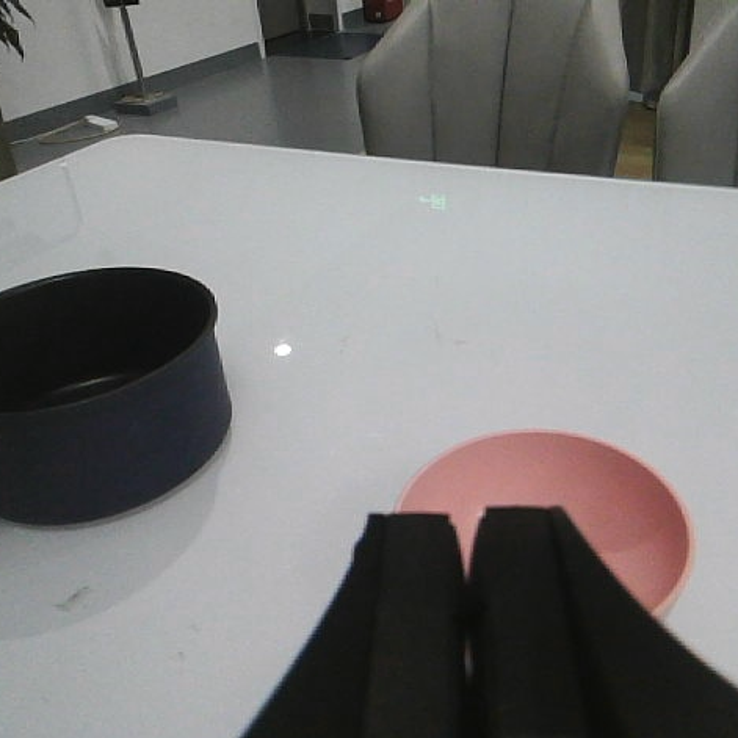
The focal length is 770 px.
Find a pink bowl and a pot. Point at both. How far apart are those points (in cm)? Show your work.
Pink bowl: pixel (625, 510), depth ≈ 38.7 cm
Pot: pixel (96, 406), depth ≈ 39.8 cm
Offset in the image plane ≈ 27.4 cm
Depth offset = 39.8 - 38.7 = 1.1 cm
Straight-line distance = √(offset in the image plane² + depth offset²) = √(27.4² + 1.1²) = 27.4 cm
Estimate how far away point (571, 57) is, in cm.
127.1
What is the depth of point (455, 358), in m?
0.576
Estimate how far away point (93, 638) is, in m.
0.377
